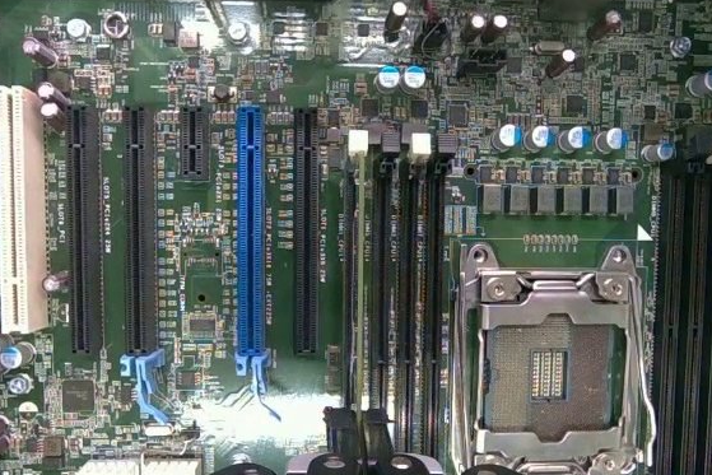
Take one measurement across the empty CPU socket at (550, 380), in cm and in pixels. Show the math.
Actual size ≈ 8.2 cm
Endpoints: (550, 268), (550, 474)
Size in the image = 474 − 268 = 206 px
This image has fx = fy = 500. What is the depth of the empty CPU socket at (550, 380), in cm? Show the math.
Depth = focal length × actual size / size in the image = 500 × 8.2 / 206 = 19.9 cm
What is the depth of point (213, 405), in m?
0.195
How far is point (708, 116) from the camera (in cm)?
19.8
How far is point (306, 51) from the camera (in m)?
0.189
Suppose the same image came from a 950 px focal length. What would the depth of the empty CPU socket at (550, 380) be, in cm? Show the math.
Depth = focal length × actual size / size in the image = 950 × 8.2 / 206 = 37.8 cm
